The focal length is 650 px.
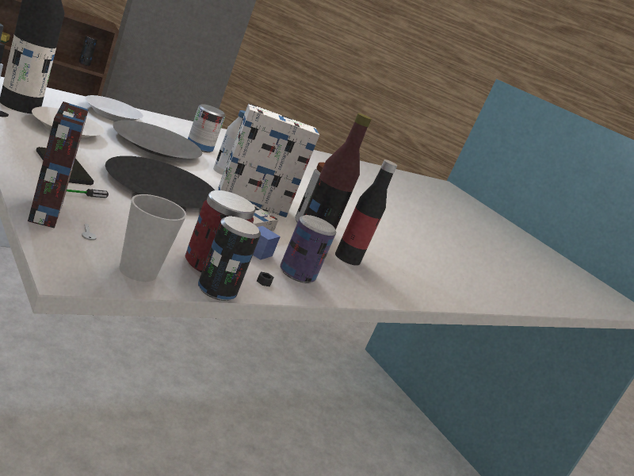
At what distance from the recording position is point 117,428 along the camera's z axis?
76.63 inches

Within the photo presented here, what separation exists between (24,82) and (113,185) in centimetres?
37.1

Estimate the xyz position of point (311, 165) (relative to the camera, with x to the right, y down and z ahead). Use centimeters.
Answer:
(-1.6, -22.9, 205.9)

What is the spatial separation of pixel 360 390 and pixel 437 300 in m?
1.354

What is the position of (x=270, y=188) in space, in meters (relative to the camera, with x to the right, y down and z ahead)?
(-0.105, -0.112, 1.481)

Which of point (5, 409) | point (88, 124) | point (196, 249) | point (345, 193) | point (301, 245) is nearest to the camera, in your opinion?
point (196, 249)

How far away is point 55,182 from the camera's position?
1.008m

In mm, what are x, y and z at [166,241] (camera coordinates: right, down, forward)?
(-225, 5, 972)

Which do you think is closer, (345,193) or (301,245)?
(301,245)

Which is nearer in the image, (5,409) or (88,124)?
(88,124)

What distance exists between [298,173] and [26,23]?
26.13 inches

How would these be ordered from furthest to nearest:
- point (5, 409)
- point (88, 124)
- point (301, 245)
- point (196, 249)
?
point (5, 409) > point (88, 124) > point (301, 245) > point (196, 249)

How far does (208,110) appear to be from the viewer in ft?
5.552

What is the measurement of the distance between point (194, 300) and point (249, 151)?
52.1 centimetres

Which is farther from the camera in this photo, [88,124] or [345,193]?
[88,124]

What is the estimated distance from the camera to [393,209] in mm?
1963

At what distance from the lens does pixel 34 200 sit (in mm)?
1013

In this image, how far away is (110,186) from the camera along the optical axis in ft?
4.208

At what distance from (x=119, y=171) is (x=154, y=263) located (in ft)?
1.398

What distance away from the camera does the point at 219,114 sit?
5.592 ft

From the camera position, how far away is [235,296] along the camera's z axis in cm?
105.2

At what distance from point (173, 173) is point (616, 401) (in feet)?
5.165

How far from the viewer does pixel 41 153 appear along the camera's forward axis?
4.182 feet
